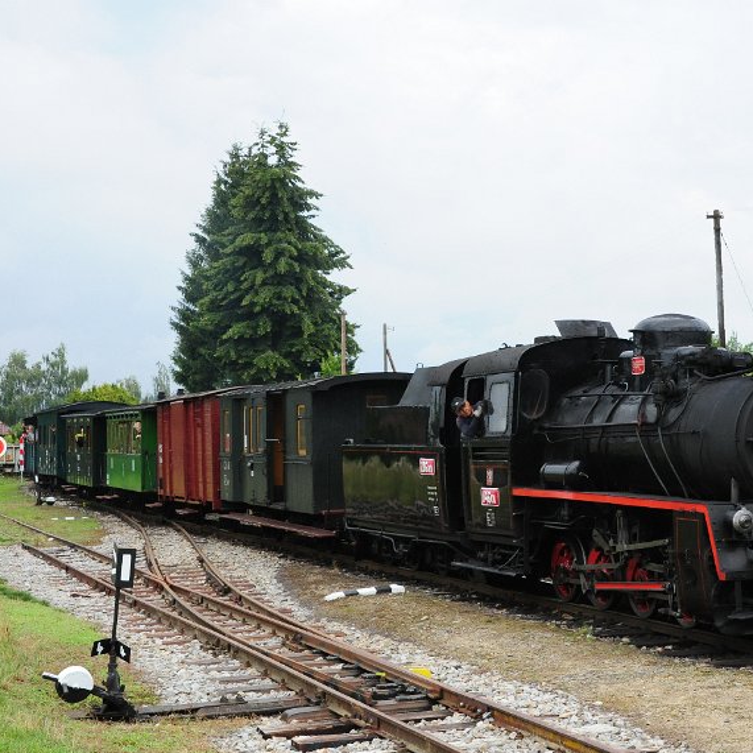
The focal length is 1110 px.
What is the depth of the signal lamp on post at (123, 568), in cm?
864.8
